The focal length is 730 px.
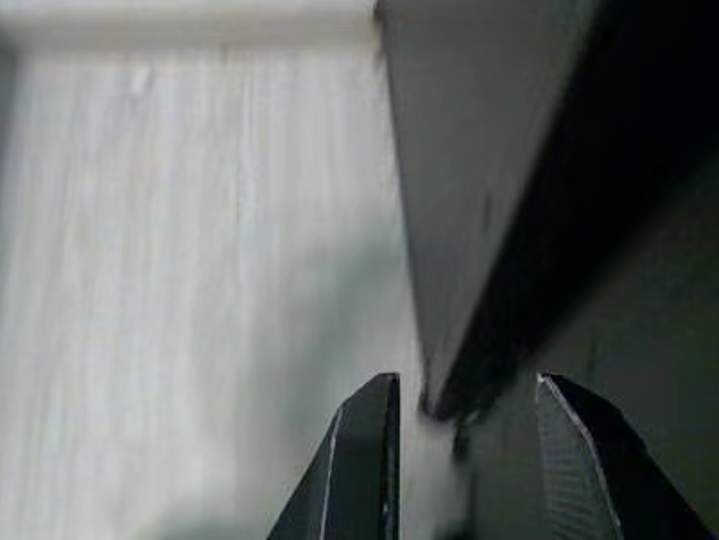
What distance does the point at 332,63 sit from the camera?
0.872 metres

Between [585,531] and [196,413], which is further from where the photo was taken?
[196,413]

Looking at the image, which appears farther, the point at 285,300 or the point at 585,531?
the point at 285,300

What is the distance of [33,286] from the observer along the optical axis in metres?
0.767

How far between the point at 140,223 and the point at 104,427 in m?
0.220

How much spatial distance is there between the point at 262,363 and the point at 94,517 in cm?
20.3

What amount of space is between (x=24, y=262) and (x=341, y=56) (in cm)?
41.8

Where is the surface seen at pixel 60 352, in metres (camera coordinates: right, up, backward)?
(-0.292, -0.082, -0.733)

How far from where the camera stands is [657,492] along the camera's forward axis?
0.078 m

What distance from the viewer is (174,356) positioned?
0.727m

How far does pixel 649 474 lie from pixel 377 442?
32 millimetres

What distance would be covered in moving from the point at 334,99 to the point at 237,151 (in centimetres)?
12.7

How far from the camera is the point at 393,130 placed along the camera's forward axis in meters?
0.801

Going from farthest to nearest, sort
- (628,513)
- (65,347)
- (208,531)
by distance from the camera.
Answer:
(65,347), (208,531), (628,513)

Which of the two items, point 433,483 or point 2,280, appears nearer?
point 433,483

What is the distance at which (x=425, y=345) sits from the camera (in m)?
0.672

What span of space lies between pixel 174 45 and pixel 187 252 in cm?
25.6

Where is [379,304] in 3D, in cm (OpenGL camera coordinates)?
(2.2, -3.5, -74.2)

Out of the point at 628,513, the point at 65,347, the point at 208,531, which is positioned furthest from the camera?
the point at 65,347

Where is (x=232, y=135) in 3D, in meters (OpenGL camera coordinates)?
(-0.140, 0.151, -0.837)

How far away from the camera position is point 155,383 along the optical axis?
2.349 ft

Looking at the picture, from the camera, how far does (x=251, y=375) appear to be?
28.14 inches

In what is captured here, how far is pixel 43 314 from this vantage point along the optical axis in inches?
29.63
